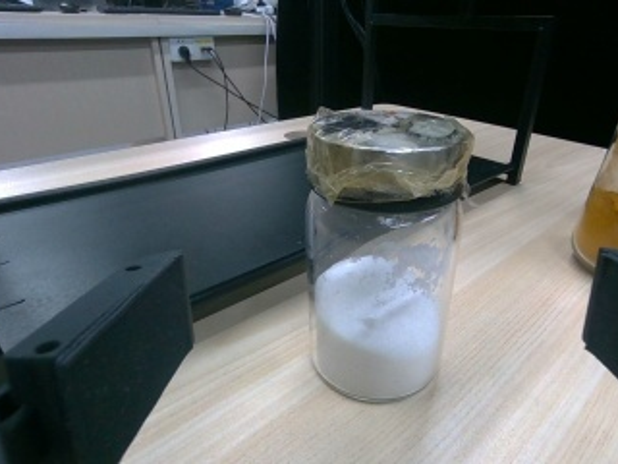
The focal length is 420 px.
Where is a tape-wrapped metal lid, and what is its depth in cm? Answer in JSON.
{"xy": [385, 157], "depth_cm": 13.8}
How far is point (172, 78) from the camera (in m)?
1.56
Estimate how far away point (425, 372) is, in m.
0.18
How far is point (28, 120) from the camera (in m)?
1.32
